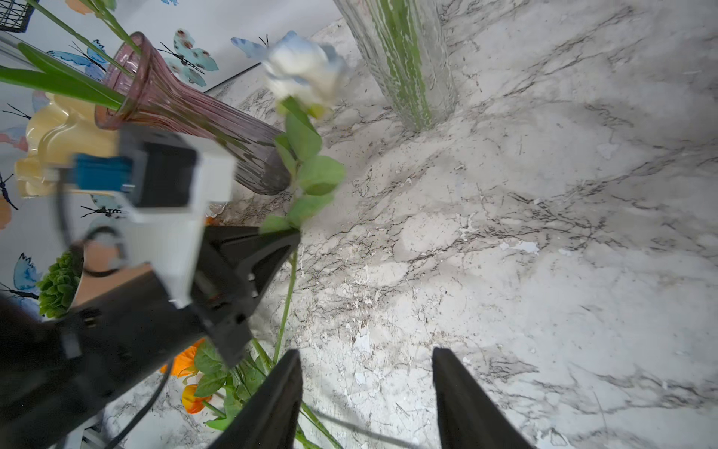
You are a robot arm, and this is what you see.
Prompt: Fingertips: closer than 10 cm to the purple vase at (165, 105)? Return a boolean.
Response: False

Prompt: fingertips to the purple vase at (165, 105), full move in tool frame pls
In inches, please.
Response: It's 8 in to the left, 3 in up and 8 in forward.

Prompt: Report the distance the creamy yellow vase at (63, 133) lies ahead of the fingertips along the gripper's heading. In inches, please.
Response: Roughly 9 in.

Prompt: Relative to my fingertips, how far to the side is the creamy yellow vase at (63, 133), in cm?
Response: Around 33 cm to the left.

